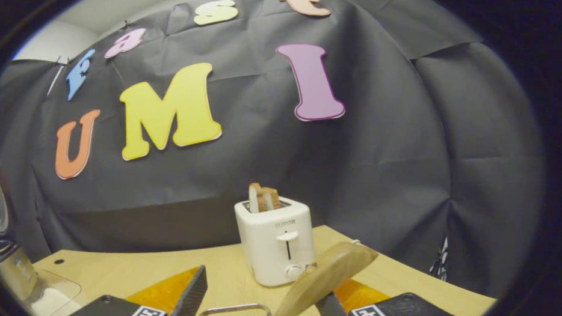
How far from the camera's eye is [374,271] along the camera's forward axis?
0.29 meters

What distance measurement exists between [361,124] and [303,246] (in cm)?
44.9

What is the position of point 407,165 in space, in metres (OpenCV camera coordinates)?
(0.417, 0.003, 0.558)

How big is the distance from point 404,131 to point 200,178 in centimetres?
65.8

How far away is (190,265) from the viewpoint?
15.47 inches

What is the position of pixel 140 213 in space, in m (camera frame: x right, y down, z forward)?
(-0.430, 0.176, 0.475)

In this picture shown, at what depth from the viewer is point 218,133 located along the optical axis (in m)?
0.53

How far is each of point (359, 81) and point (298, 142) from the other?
337 mm

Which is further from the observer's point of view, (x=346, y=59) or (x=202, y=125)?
(x=346, y=59)

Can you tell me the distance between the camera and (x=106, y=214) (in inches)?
17.82

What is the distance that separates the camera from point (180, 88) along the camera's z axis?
1.781 ft

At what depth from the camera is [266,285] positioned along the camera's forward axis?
0.941 ft

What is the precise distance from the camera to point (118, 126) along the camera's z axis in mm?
513

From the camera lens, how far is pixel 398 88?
0.58 metres

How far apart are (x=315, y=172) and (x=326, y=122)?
167mm

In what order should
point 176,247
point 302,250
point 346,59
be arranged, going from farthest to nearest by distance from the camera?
1. point 346,59
2. point 176,247
3. point 302,250

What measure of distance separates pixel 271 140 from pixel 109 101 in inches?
25.96

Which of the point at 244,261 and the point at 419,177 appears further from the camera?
the point at 419,177

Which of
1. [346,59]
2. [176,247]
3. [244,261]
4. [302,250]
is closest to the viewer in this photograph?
[302,250]

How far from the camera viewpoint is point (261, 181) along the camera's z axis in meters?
0.53

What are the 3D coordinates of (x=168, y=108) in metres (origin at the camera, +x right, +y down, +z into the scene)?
(-0.335, -0.193, 0.529)

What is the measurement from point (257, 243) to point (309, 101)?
45.1 cm

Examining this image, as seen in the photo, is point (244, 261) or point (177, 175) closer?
point (244, 261)
